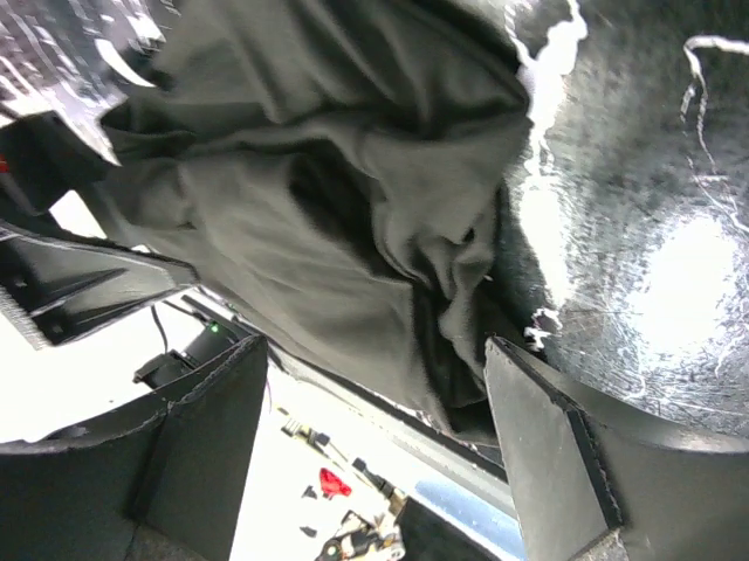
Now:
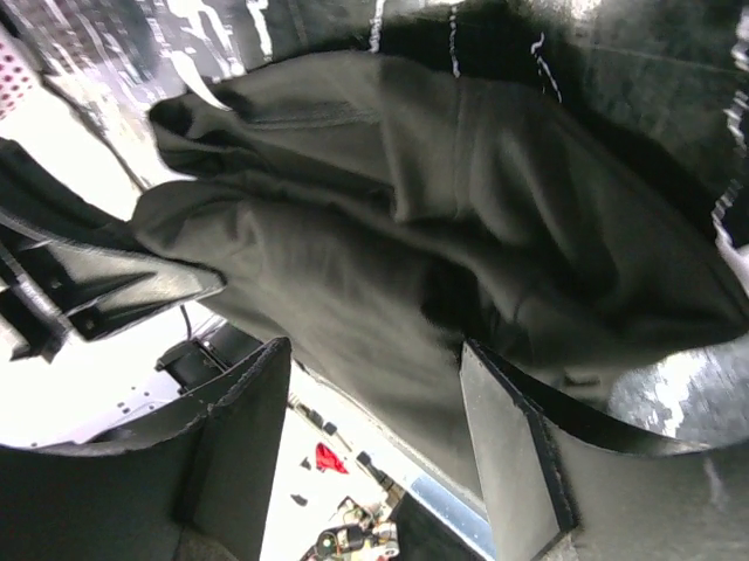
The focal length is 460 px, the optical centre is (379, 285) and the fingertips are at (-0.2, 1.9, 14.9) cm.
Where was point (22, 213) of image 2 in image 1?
out of view
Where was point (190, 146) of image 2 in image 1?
[137, 140]
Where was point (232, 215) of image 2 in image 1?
[175, 175]
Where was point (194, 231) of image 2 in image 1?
[150, 200]
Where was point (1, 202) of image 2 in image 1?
out of view
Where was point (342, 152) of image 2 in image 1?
[231, 86]
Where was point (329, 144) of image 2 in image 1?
[223, 82]
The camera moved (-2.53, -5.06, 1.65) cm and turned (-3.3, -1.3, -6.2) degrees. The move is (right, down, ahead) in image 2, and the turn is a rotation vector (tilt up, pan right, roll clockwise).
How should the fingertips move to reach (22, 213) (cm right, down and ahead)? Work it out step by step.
In image 1: out of view, so can't triangulate
Estimated depth ≈ 20.8 cm
Right of the camera ≈ -16.4 cm
Down from the camera ≈ -3.3 cm
Offset = (right, down, depth) − fingertips = (-16.4, -3.3, 20.8) − (-0.2, 1.9, 14.9) = (-16.2, -5.2, 5.9) cm
Between the fingers? no
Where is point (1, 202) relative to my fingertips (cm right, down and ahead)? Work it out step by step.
In image 1: out of view, so can't triangulate
Estimated depth ≈ 20.4 cm
Right of the camera ≈ -17.0 cm
Down from the camera ≈ -3.7 cm
Offset = (right, down, depth) − fingertips = (-17.0, -3.7, 20.4) − (-0.2, 1.9, 14.9) = (-16.8, -5.6, 5.5) cm
Between the fingers? no
